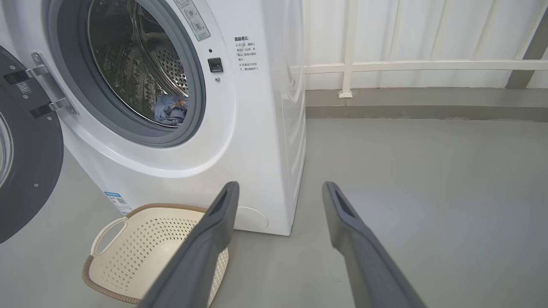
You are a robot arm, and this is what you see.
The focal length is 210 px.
The estimated distance from the white railing at <406, 66> to the white washing machine at <252, 141> is 92.0 centimetres.
The cream basket at <141, 244> and pixel <180, 149> are 30.1 centimetres apart.
Of the white washing machine at <252, 141> and the white railing at <406, 66>, the one in front from the camera's view is the white washing machine.
The camera is separated from the cream basket at <141, 244> by 54.6 centimetres.
The distance between the lens and pixel <498, 184> is 59.6 centimetres.
Pixel <452, 166> sits 68.0 centimetres from the camera.
